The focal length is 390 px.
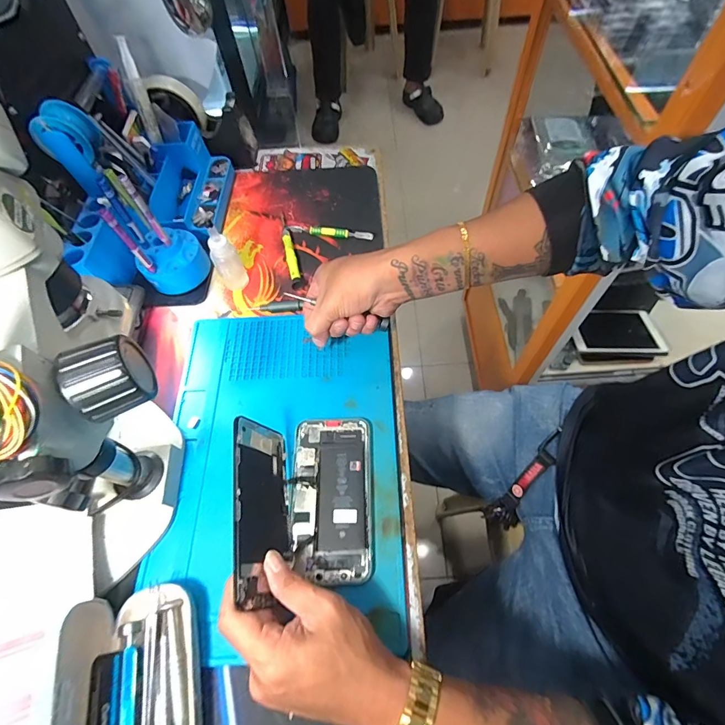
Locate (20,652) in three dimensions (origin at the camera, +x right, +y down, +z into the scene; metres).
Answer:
(-0.239, 0.205, 0.284)

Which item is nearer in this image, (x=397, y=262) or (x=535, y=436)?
(x=397, y=262)

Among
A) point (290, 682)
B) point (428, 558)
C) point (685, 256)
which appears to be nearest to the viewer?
point (290, 682)

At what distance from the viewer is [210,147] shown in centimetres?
59.4

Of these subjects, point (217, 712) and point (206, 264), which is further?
point (206, 264)

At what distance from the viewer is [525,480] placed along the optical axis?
513mm

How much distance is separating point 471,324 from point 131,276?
34.63 inches

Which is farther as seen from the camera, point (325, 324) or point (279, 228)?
point (279, 228)

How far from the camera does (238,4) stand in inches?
66.43

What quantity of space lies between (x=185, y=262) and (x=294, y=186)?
8.41 inches

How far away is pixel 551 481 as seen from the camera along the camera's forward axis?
0.487m

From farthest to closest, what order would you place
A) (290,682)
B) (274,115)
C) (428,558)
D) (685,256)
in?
(274,115) > (428,558) > (685,256) > (290,682)

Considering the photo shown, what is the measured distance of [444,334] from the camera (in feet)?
3.992

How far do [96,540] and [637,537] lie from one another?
47.5 centimetres

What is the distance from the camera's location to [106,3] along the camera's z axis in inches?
21.51

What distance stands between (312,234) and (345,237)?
0.159ft

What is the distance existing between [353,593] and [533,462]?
1.000 feet

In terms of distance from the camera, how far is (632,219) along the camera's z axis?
302 mm

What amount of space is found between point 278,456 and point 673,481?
0.327 m

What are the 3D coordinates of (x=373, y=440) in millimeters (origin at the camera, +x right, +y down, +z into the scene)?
(13, 80, 397)

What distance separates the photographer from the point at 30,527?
1.031 ft

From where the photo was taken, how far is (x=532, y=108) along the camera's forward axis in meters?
0.789

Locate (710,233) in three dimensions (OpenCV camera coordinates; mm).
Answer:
(230, -85, 248)
